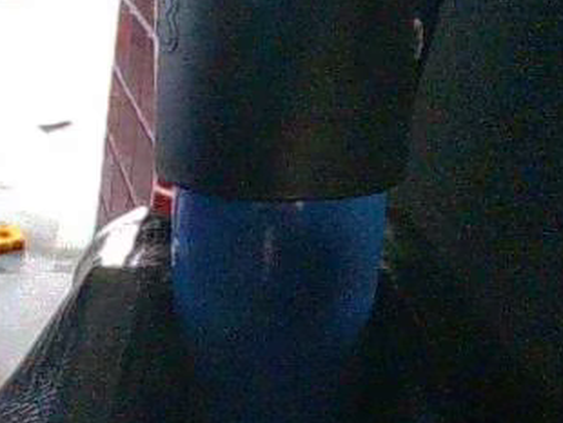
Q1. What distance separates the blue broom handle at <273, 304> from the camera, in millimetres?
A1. Around 66 millimetres.

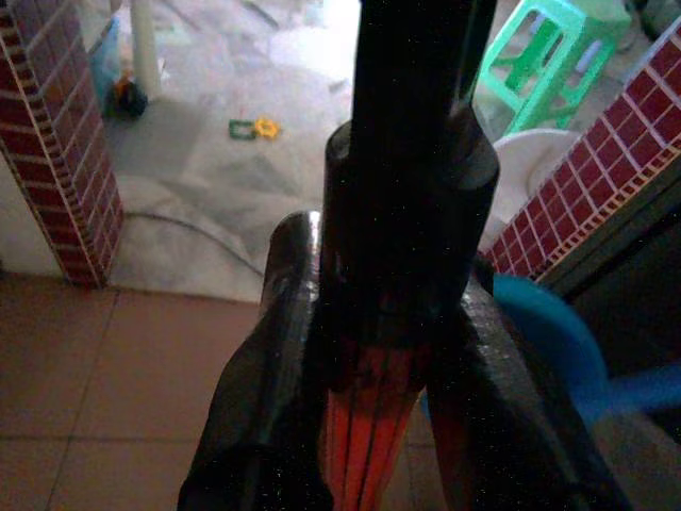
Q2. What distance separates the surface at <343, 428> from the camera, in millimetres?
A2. Around 95 millimetres.

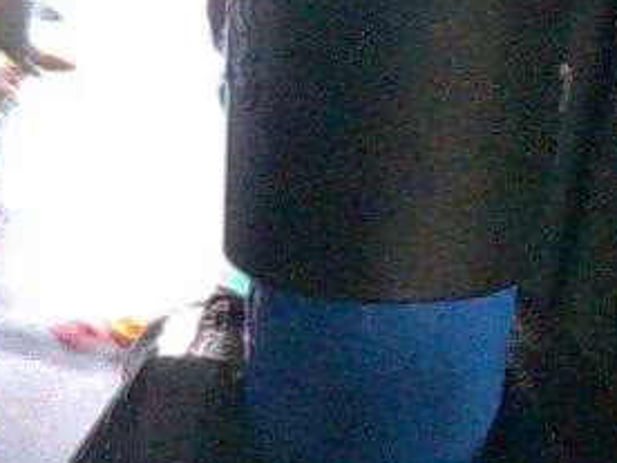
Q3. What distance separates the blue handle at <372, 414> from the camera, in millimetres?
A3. Around 66 millimetres.

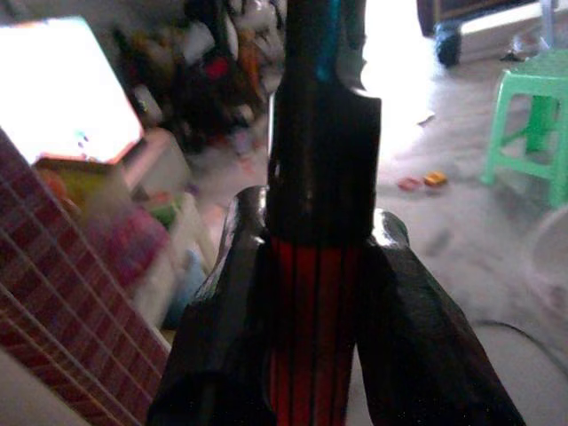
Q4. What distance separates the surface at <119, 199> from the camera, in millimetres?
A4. Around 1053 millimetres.

